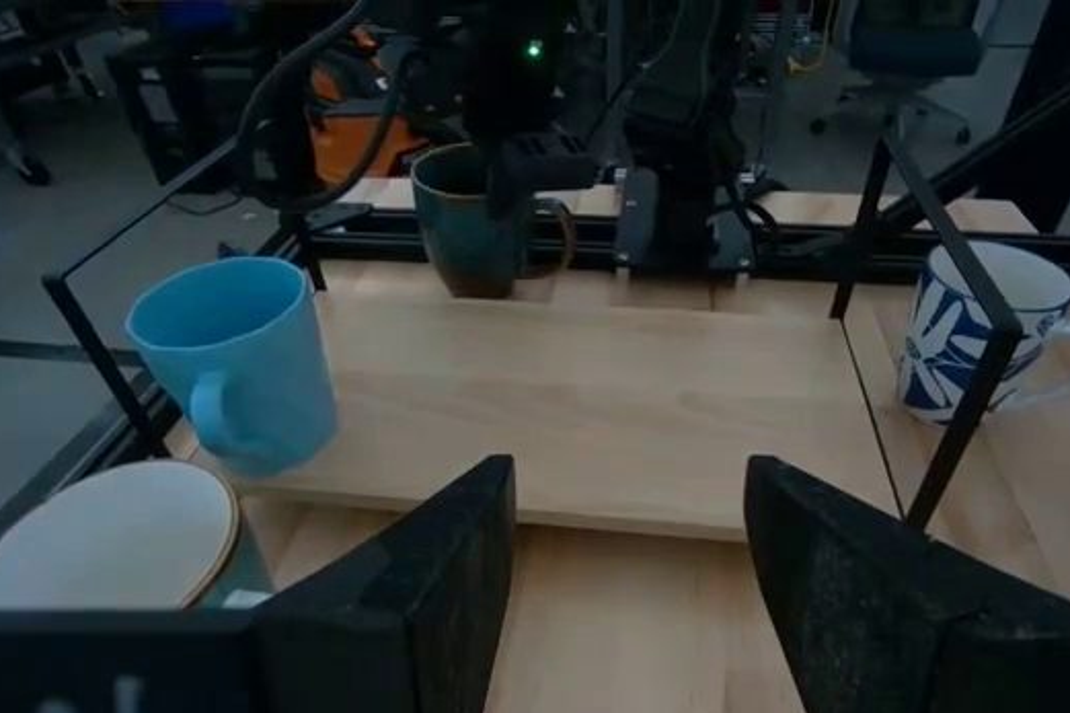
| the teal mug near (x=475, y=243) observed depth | 52.5 centimeters |
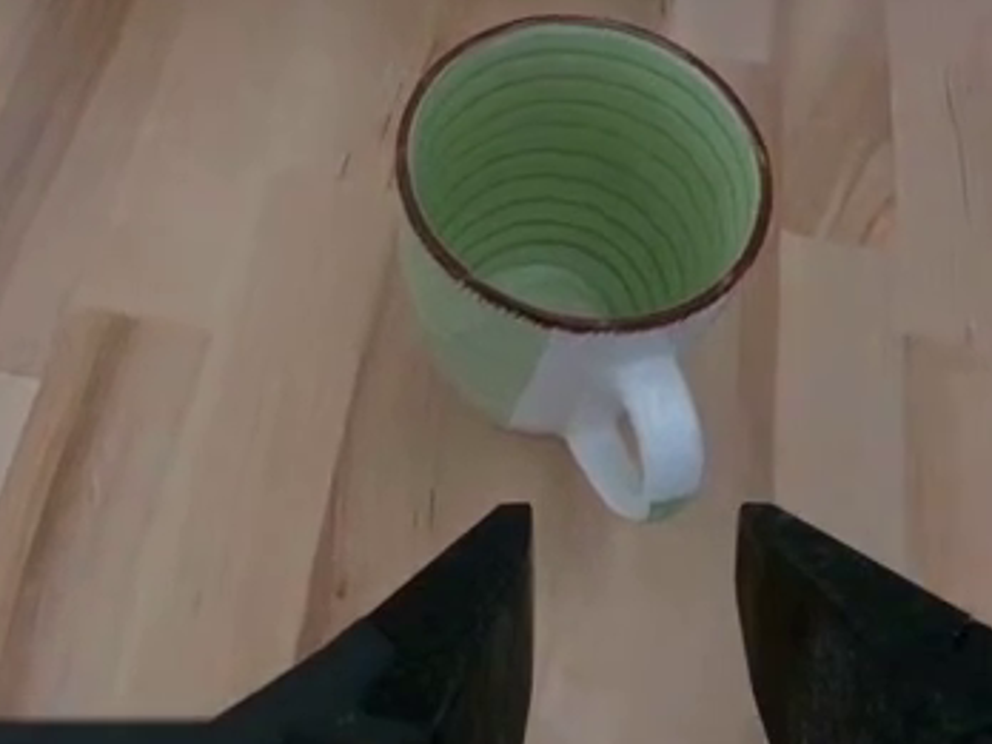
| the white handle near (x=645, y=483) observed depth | 21.5 centimeters |
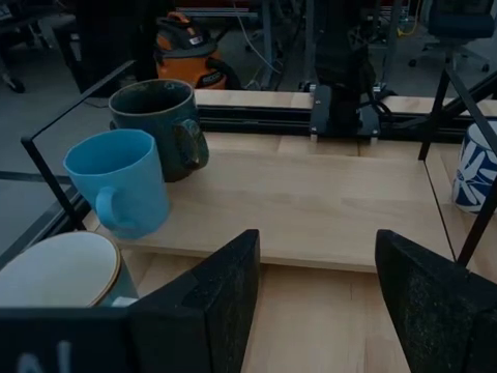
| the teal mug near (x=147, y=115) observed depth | 36.5 centimeters |
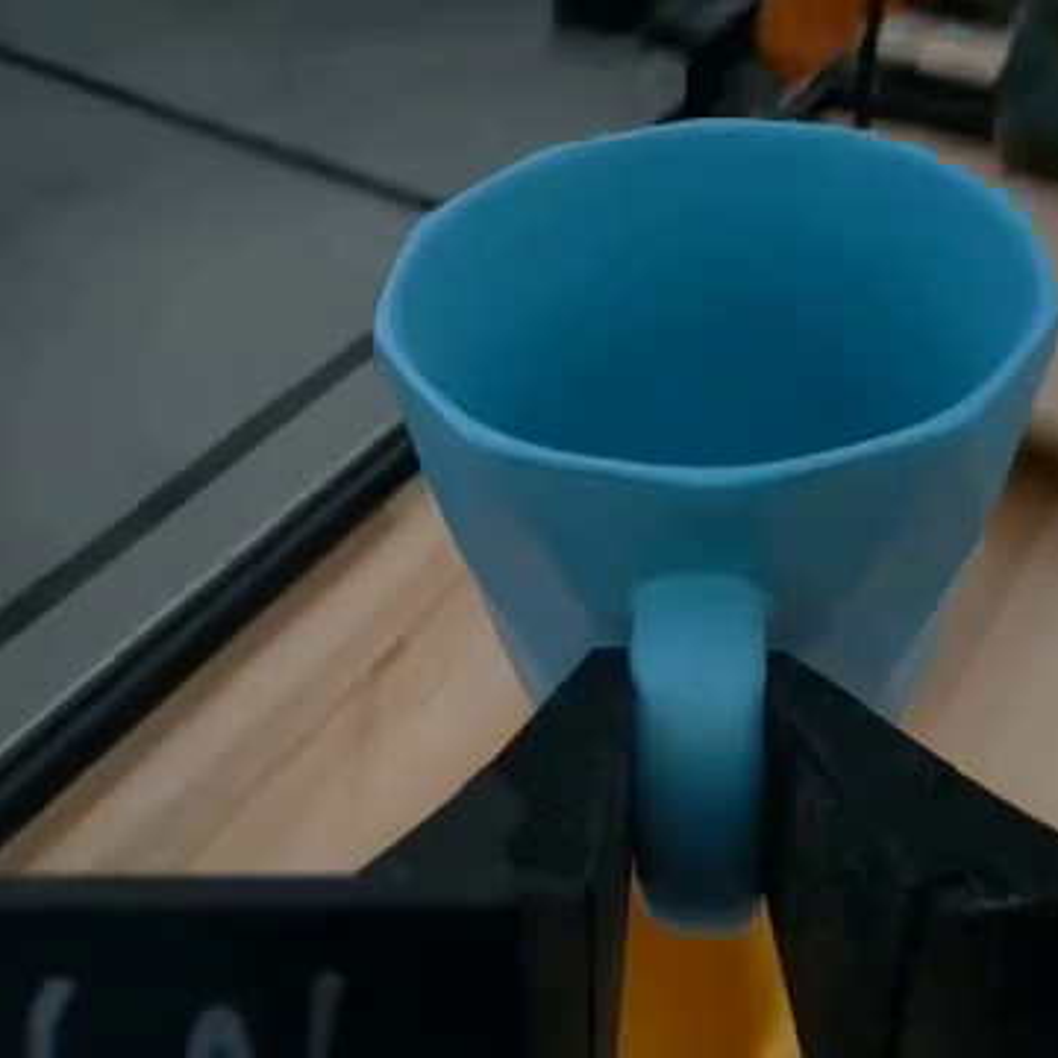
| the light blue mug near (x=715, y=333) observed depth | 16.4 centimeters |
